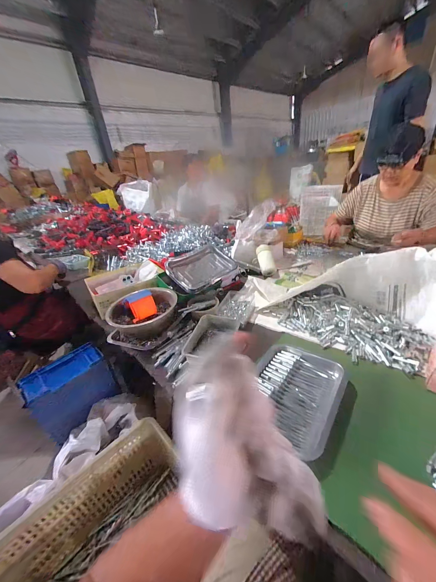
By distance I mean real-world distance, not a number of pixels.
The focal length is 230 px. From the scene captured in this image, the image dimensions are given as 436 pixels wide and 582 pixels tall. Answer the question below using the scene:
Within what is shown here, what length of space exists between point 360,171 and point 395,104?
45.6 cm

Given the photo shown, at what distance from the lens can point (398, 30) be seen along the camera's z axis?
148.0 centimetres

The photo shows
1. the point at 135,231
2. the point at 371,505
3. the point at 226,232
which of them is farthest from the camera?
the point at 135,231

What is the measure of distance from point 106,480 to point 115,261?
1013 millimetres

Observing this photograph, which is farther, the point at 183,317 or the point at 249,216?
the point at 249,216

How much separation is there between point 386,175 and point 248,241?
85.2 cm

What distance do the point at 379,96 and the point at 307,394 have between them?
2253 millimetres

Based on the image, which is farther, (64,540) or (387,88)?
(387,88)

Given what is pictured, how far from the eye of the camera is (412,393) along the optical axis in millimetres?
493

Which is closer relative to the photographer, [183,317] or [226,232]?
[183,317]

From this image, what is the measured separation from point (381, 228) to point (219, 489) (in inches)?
61.81

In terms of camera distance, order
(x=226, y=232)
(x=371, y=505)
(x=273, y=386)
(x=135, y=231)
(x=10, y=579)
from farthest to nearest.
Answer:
(x=135, y=231), (x=226, y=232), (x=10, y=579), (x=273, y=386), (x=371, y=505)

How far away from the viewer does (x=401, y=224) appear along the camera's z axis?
1269mm

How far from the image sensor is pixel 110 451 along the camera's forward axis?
77.6cm

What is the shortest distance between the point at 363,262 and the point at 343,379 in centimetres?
35.9

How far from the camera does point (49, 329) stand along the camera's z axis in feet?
4.331

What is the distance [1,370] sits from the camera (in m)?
1.459

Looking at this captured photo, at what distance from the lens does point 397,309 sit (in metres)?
0.707

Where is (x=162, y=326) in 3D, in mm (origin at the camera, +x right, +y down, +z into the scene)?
(-179, 112, 735)

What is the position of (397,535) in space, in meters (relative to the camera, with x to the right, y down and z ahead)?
(0.103, 0.140, 0.132)

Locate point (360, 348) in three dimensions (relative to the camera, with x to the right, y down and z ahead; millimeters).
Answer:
(377, 153, 608)

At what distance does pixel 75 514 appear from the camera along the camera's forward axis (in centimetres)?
74.3

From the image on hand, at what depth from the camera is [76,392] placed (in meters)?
1.084
